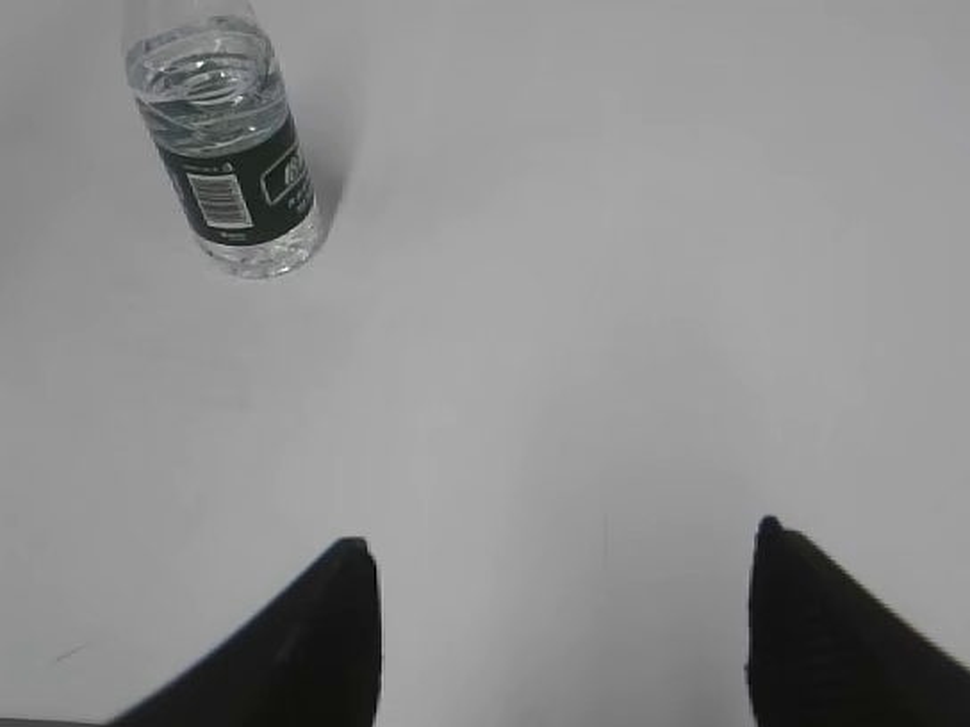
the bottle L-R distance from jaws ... 5.4 inches to the left
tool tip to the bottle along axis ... 11.2 inches
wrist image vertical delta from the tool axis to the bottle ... 0.6 inches up
